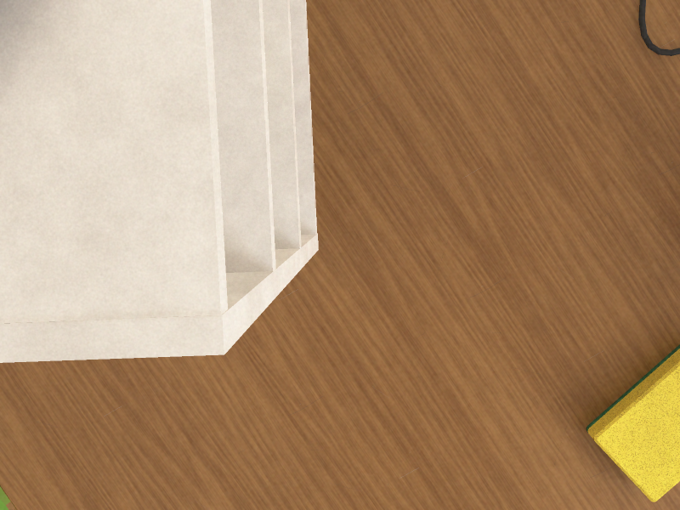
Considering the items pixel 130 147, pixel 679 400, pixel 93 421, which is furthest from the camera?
pixel 93 421

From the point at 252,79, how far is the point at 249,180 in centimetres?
5.0

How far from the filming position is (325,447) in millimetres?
777

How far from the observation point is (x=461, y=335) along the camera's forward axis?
2.502 ft

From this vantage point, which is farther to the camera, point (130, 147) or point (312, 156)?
point (312, 156)

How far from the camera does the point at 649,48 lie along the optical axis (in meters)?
0.732

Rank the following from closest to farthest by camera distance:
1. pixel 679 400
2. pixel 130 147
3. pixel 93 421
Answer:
pixel 130 147
pixel 679 400
pixel 93 421

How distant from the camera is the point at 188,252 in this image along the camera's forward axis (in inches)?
12.20

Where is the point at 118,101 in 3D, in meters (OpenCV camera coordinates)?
(-0.075, -0.052, 0.306)

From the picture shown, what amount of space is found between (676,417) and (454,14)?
37.3 cm

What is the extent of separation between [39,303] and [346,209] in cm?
46.1

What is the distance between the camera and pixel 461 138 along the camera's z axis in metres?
0.748

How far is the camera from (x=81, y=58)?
306 mm

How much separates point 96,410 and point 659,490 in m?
0.477

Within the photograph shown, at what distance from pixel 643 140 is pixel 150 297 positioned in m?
0.543

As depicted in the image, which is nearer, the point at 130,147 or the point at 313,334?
the point at 130,147

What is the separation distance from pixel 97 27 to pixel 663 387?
1.880ft

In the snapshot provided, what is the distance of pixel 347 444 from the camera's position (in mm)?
775

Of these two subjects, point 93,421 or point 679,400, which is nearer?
point 679,400

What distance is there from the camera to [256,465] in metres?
0.781

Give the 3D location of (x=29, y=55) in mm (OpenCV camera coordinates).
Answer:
(-106, -68, 307)

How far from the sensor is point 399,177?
29.67 inches

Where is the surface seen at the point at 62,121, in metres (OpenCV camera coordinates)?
(-0.095, -0.045, 0.308)
